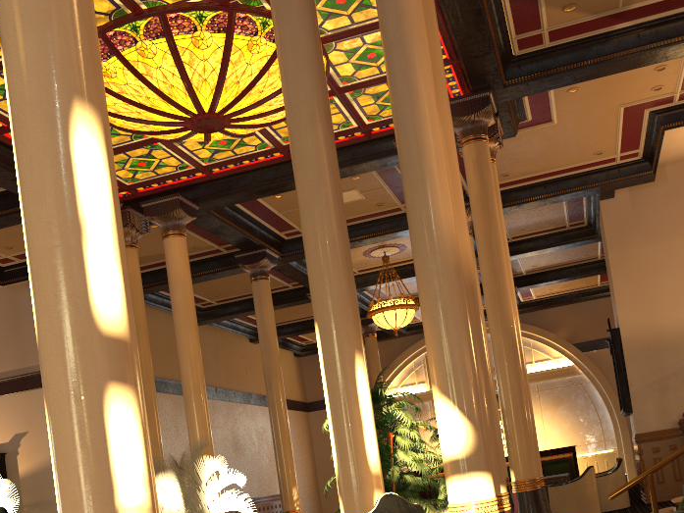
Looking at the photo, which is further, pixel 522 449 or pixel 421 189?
pixel 522 449

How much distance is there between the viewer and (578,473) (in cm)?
2329

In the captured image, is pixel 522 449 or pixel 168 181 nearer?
pixel 522 449

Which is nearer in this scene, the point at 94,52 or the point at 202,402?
the point at 94,52

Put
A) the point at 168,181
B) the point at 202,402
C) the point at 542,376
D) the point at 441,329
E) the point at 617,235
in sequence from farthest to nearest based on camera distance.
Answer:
the point at 542,376 → the point at 617,235 → the point at 168,181 → the point at 202,402 → the point at 441,329

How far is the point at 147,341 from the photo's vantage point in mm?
13343

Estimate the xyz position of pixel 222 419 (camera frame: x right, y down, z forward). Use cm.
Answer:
(-314, 426, 2243)

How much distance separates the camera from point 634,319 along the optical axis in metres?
16.1

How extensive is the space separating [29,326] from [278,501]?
1046 cm

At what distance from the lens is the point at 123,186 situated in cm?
1352

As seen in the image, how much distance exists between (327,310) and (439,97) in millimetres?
2183

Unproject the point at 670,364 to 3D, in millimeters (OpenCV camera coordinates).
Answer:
(6201, 1970, 15672)

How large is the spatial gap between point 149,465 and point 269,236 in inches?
540

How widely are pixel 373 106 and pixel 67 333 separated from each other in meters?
9.42

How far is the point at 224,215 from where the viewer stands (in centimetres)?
1490

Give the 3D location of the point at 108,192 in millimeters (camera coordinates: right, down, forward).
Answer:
(-864, -220, 3338)

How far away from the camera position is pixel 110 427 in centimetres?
302

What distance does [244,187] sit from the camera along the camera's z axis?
13.7 metres

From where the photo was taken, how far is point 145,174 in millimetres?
13275

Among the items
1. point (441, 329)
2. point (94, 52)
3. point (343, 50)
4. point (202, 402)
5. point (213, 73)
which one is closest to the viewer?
point (94, 52)

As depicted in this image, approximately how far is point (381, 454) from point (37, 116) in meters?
4.35

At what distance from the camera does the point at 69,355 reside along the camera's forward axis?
10.1 ft

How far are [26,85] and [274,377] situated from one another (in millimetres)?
13090
